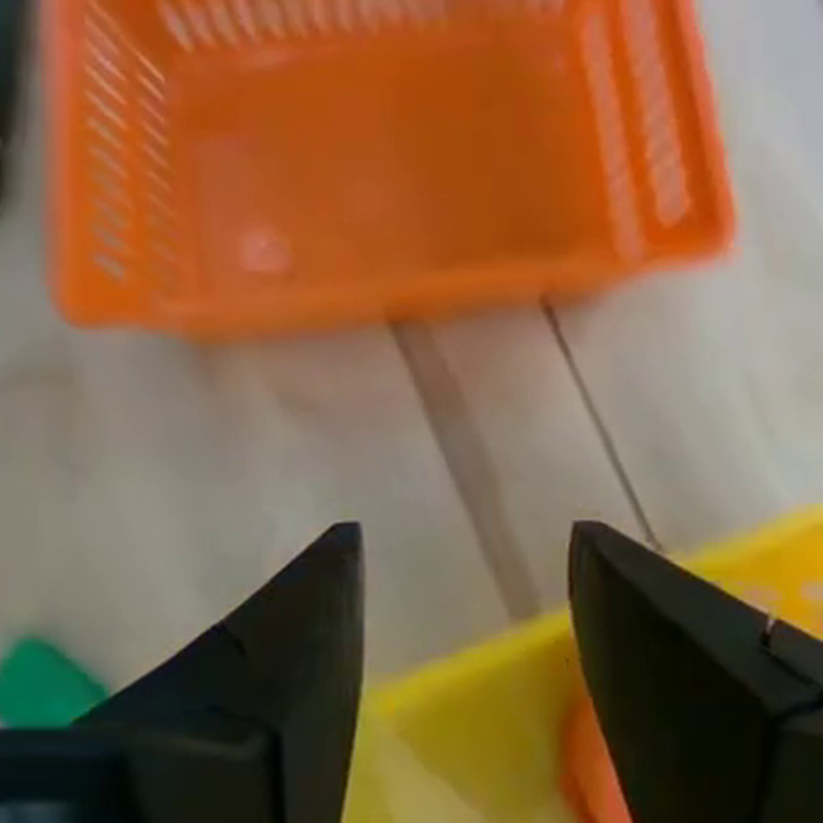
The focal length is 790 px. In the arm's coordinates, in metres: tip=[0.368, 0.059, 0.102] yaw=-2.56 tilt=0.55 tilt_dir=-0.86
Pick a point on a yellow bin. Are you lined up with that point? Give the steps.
Yellow bin: at (458, 807)
Spot straight below the gripper: (482, 571)
Offset right in the image ≈ -0.006 m
Offset up in the image ≈ -0.061 m
Image right, in the arm's axes = (cos(yaw), sin(yaw)) = (cos(-2.56), sin(-2.56)) = (-0.836, -0.549)
Image up, in the arm's axes = (-sin(yaw), cos(yaw)) = (0.549, -0.836)
Move = offset right × image right + offset up × image up = -0.006 × (-0.836, -0.549) + (-0.061) × (0.549, -0.836) = (-0.028, 0.054) m
New position = tip + move = (0.368, 0.059) + (-0.028, 0.054) = (0.340, 0.113) m
Length of the move = √((-0.028)² + 0.054²) = 0.061 m
Lined up (within 0.02 m)? 0.061 ≥ 0.02, so no
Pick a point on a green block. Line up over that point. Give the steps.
Green block: at (39, 688)
Spot straight below the gripper: (482, 571)
Offset right in the image ≈ -0.113 m
Offset up in the image ≈ -0.030 m
Image right, in the arm's axes = (cos(yaw), sin(yaw)) = (cos(-2.56), sin(-2.56)) = (-0.836, -0.549)
Image up, in the arm's axes = (-sin(yaw), cos(yaw)) = (0.549, -0.836)
Move = offset right × image right + offset up × image up = -0.113 × (-0.836, -0.549) + (-0.030) × (0.549, -0.836) = (0.078, 0.087) m
New position = tip + move = (0.368, 0.059) + (0.078, 0.087) = (0.446, 0.146) m
Length of the move = √(0.078² + 0.087²) = 0.117 m
Lined up before moving (within 0.02 m)? 0.117 ≥ 0.02, so no
